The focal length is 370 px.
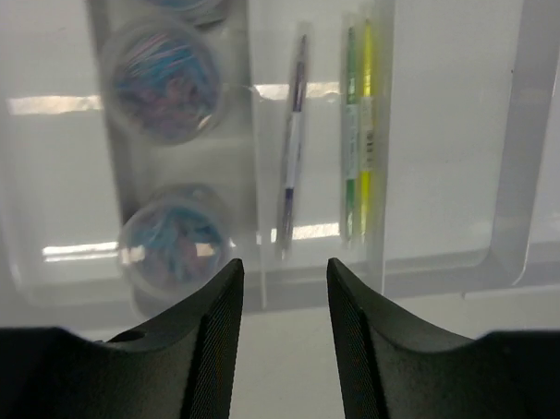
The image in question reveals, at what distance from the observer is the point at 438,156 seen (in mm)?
266

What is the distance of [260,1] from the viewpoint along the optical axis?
22.3cm

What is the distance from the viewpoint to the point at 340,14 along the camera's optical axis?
9.10 inches

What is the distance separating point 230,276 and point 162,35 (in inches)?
5.09

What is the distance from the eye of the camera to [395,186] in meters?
0.27

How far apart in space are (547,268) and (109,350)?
0.34 m

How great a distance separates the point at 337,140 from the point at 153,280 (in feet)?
0.49

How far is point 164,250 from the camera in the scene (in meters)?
0.21

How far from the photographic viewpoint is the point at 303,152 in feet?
0.83

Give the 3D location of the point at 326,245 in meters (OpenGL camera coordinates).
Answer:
(0.035, -0.027, -0.271)

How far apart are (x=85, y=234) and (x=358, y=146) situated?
196 millimetres

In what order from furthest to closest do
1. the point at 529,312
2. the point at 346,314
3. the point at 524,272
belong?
the point at 529,312 > the point at 524,272 > the point at 346,314

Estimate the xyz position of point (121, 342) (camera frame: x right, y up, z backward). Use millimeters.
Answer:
(-30, -26, -70)

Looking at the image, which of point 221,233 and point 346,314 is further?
point 221,233

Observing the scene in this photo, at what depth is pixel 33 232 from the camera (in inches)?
9.63

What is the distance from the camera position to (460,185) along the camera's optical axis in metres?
0.27

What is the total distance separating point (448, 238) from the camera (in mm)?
284

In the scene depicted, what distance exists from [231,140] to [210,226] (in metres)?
0.07

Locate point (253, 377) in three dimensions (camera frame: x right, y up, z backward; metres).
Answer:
(-0.022, -0.139, -0.297)

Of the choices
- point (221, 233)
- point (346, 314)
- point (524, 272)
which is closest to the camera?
point (346, 314)

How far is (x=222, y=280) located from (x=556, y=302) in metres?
0.34

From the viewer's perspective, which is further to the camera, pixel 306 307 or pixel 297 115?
pixel 306 307

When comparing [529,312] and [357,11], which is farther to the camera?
[529,312]
